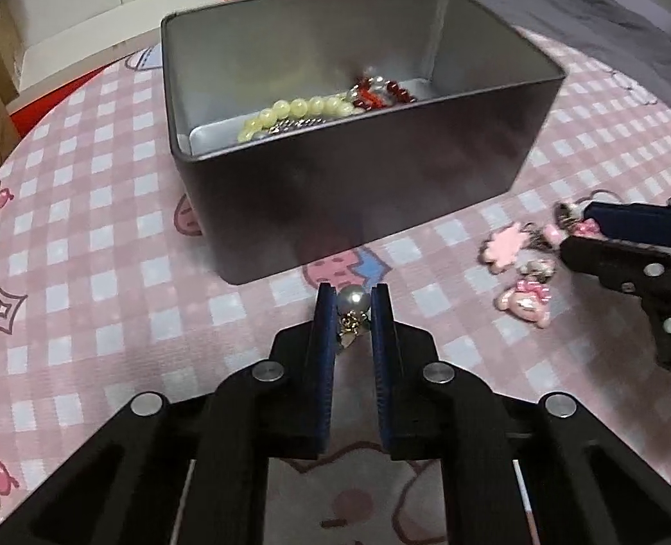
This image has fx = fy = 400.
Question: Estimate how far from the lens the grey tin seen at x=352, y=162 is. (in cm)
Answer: 11.2 centimeters or so.

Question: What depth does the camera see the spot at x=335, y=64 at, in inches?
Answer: Close to 7.1 inches.

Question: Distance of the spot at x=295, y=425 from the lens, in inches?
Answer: Somewhere near 3.0 inches.

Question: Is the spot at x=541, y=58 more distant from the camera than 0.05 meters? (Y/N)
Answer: Y

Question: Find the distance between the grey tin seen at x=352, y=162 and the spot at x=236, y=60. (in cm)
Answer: About 9.3 centimeters.

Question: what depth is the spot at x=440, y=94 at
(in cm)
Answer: Around 20.5 centimeters.

